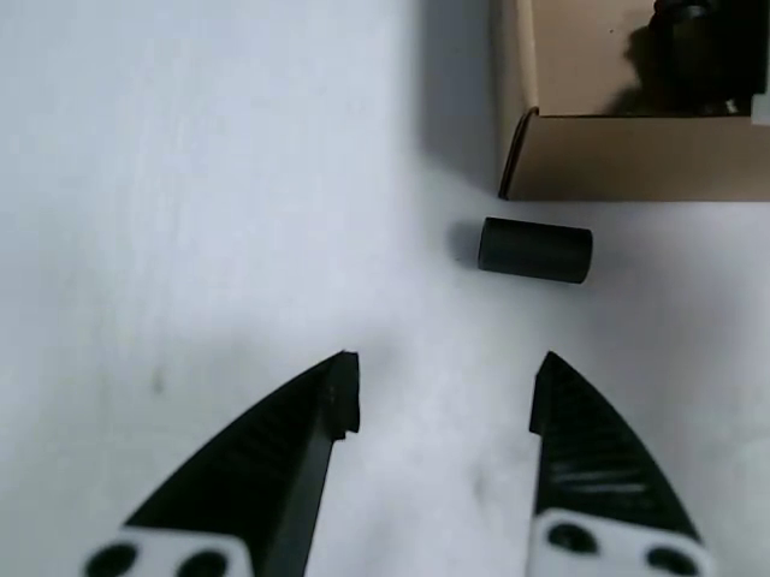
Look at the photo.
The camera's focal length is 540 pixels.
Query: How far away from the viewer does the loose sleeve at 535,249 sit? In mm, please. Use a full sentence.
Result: From the viewpoint of this photo, the loose sleeve at 535,249 is 178mm away.
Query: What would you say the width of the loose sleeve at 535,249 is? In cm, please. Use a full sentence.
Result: Measured across, the loose sleeve at 535,249 comes to 1.8cm.
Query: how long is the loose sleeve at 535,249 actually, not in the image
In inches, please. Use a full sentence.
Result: Lengthwise, the loose sleeve at 535,249 comes in at around 1.4in.
